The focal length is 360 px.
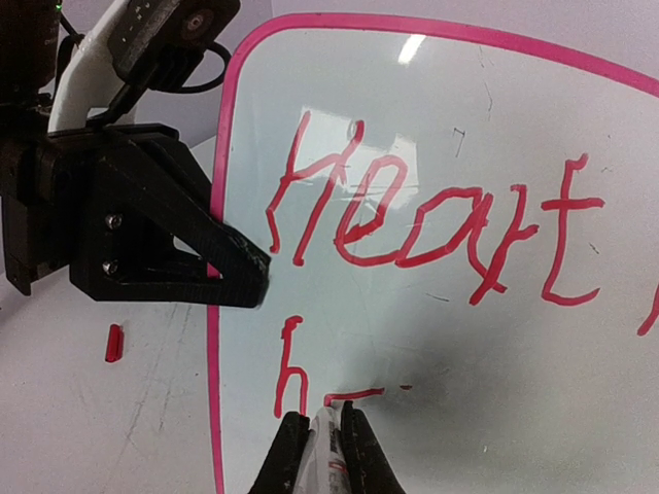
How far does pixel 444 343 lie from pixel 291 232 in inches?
2.55

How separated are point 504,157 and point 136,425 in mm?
320

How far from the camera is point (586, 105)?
3.16 inches

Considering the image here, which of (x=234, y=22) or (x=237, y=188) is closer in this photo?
(x=237, y=188)

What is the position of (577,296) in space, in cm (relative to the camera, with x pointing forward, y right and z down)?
(9.3, 8.2, 1.6)

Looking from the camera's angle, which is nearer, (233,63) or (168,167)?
(233,63)

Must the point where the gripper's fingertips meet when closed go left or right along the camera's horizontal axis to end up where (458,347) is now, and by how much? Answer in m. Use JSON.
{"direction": "right", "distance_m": 0.044}

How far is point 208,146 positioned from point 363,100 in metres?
0.549

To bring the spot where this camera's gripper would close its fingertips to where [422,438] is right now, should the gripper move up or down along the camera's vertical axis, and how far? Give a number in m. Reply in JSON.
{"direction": "down", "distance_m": 0.025}

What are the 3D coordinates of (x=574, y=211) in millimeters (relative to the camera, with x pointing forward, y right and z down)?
(89, 77, -11)

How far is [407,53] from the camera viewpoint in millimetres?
96

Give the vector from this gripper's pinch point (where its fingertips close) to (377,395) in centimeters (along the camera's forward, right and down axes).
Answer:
(3.1, 1.9, 0.5)

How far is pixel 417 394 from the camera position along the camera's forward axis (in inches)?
4.71

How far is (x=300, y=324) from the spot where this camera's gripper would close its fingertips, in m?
0.043

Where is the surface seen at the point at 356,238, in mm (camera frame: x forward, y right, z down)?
(115, 11, -3)

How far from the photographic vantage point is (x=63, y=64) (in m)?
0.118

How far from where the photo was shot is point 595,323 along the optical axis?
0.303 feet

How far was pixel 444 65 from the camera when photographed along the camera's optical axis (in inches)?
3.66

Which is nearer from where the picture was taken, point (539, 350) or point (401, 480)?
point (539, 350)

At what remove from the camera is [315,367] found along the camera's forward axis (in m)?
0.132

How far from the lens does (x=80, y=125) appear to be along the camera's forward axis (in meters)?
0.121

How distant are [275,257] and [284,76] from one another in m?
0.064

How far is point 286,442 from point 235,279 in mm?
66

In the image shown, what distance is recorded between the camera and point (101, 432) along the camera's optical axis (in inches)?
9.54

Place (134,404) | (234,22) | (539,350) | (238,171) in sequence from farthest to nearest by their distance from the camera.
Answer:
(234,22), (134,404), (238,171), (539,350)

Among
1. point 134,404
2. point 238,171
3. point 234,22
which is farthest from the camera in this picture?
point 234,22

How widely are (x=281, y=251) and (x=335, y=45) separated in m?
0.073
